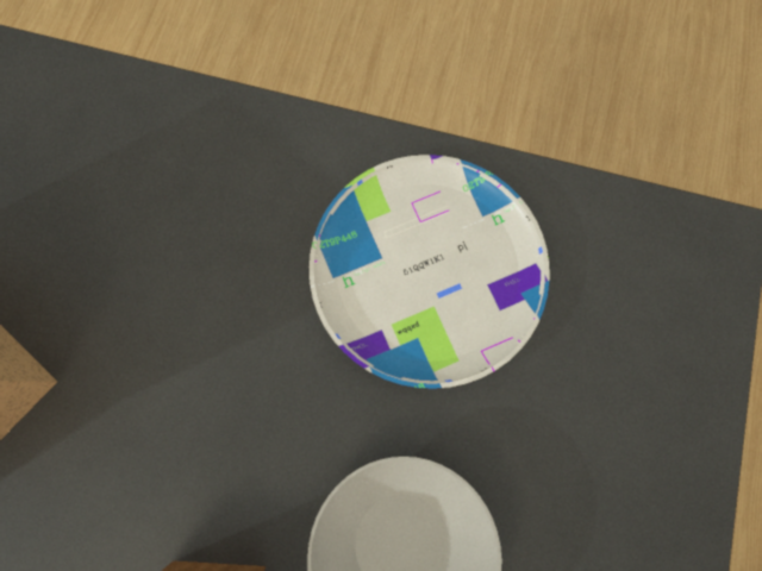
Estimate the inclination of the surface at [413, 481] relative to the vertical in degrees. 50 deg.
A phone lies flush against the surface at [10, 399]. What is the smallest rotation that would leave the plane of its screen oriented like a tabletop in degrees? 90 deg.
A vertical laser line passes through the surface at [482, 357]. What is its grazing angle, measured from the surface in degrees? 60 deg.
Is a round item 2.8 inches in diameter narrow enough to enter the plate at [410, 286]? Yes.
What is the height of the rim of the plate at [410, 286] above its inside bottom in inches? 0.4 inches.
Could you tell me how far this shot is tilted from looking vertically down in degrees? 12 deg.
